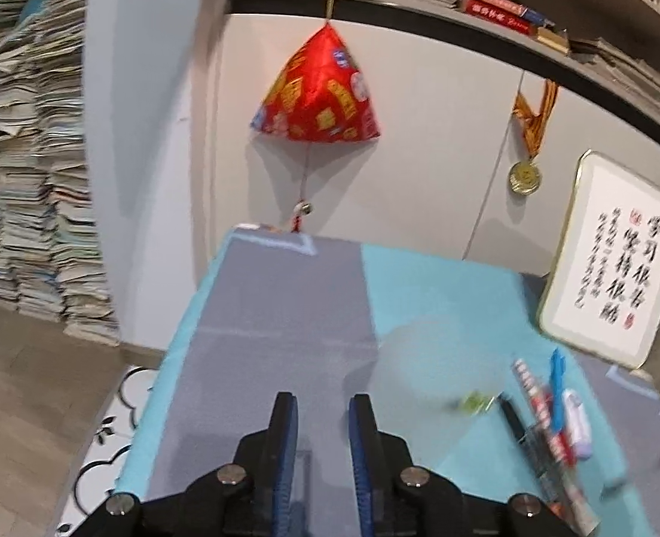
### What's nearer the camera in this picture, the point at <626, 273> or the point at <431, 97>?
point at <626, 273>

### Which is the more distant of the point at <535, 431> and the point at <469, 281>?
point at <469, 281>

### I need to know if the point at <414, 273> is closer than 80 cm to the camera. Yes or no?
yes

### how far away is the point at <187, 23> from the camera in this shot
Give it in centimeters. Number only.
44.9

### i need the depth for the point at <588, 78>
Give it in centimeters. Number only.
51.2

### how far apart the point at <414, 273> and the point at <588, 78>
Give it in centimeters. Number only.
56.1

### How far is the point at <469, 281> to the point at <535, 431>? Give it in centimeters. Number only.
23.4

### Find the real distance, not the image one, between the point at <187, 23> and the point at <431, 97>. Give it in centimeters. Number only.
41.6

